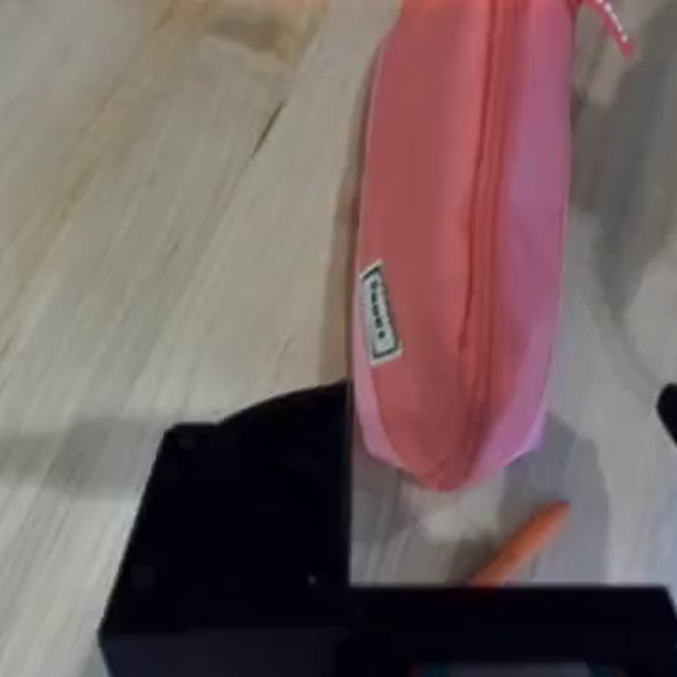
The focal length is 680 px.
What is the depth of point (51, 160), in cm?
29.3
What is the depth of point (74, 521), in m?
0.261
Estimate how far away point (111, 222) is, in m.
0.291
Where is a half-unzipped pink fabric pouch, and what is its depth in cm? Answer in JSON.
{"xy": [465, 149], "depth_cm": 23.2}
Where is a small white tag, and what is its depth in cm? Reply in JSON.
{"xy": [373, 292], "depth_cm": 25.3}
